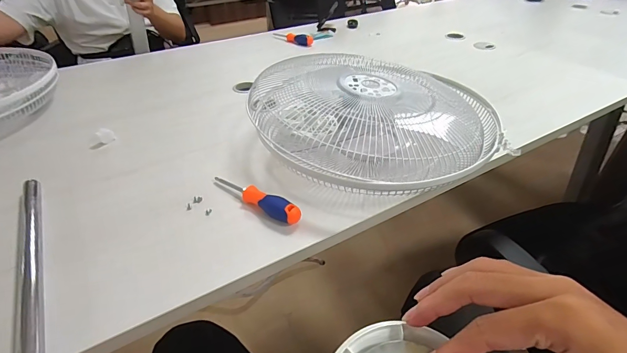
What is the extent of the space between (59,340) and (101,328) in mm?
41

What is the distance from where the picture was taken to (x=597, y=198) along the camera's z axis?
3.934 ft

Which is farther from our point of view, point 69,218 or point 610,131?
point 610,131

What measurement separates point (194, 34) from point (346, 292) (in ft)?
7.07

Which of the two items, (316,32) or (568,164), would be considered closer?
(316,32)

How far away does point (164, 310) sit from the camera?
430mm

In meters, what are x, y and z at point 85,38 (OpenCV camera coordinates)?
(-0.942, -0.569, 1.434)

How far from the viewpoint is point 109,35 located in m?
1.45

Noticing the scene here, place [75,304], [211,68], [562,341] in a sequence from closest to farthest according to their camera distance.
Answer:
[562,341], [75,304], [211,68]

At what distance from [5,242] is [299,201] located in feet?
1.43

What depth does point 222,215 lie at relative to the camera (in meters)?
0.56

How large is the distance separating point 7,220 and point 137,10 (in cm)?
91.9

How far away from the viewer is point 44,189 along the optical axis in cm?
59.8

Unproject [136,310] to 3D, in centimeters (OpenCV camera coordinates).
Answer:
(-21.7, 16.4, 42.6)

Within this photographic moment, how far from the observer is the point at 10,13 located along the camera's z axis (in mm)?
1210

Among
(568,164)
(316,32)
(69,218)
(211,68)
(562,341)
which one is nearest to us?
(562,341)

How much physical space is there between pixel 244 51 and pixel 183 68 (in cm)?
22.0

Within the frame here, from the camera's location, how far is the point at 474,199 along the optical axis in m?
1.84

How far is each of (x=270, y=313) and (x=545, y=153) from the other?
150.0 cm

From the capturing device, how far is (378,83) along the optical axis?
2.141 feet

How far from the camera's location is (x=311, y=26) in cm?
136.0

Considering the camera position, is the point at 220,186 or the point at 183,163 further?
the point at 183,163

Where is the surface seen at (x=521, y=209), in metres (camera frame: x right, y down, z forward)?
(0.972, 0.156, 1.622)
